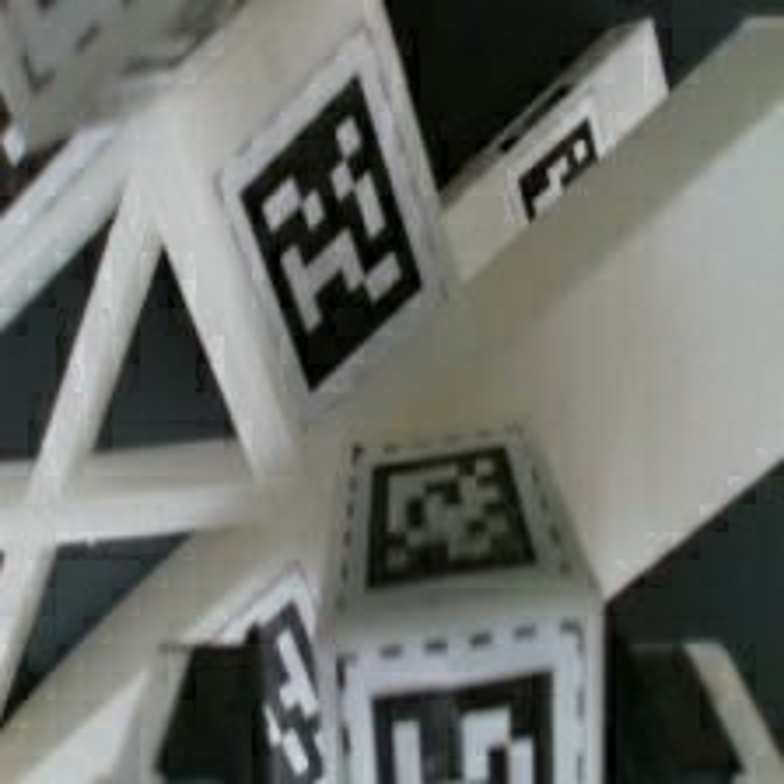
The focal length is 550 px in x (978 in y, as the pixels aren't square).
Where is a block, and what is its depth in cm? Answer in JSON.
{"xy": [460, 638], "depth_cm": 5.8}
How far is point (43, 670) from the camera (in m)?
0.21
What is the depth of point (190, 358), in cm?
18.8
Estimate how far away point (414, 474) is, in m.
0.08
